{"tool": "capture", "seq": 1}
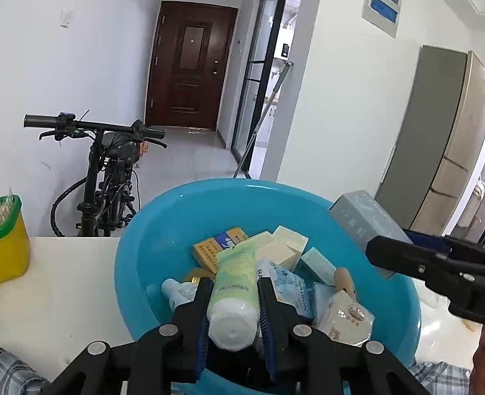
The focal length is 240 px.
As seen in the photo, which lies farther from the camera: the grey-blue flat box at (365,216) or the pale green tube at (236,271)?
The grey-blue flat box
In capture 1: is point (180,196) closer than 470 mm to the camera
Yes
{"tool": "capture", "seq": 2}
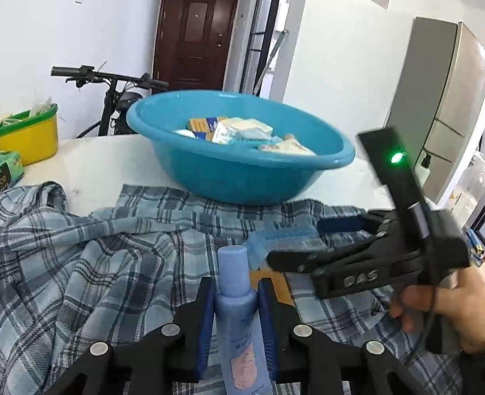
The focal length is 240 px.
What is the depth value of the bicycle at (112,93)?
~713 mm
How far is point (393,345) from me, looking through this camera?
~158 mm
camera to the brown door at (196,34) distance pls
~3236 mm
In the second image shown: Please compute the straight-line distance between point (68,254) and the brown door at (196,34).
~4146 mm
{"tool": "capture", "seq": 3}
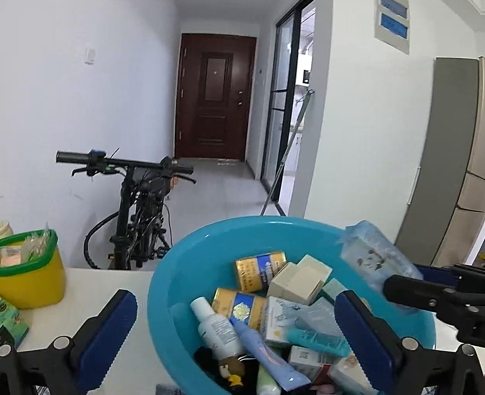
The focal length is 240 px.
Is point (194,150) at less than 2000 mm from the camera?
No
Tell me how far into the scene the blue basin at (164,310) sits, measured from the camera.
~199 mm
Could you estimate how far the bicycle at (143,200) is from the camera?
~1180 mm
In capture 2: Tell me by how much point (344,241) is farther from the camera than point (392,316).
~119 mm
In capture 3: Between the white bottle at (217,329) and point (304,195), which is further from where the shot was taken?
Point (304,195)
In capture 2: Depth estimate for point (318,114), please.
~1606 mm
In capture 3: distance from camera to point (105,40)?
~944 mm
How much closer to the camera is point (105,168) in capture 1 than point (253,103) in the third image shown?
2532 mm
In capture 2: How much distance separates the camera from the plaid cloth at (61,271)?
~156 mm
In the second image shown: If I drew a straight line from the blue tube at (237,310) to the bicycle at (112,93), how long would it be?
~880 mm
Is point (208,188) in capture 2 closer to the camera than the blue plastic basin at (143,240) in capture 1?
No
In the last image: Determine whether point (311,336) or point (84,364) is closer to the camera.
Point (84,364)
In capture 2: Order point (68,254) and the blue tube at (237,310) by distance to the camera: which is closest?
The blue tube at (237,310)
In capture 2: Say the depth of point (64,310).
~125 mm
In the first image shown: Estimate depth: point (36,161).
~711 mm
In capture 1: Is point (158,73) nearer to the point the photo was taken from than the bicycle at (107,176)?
No
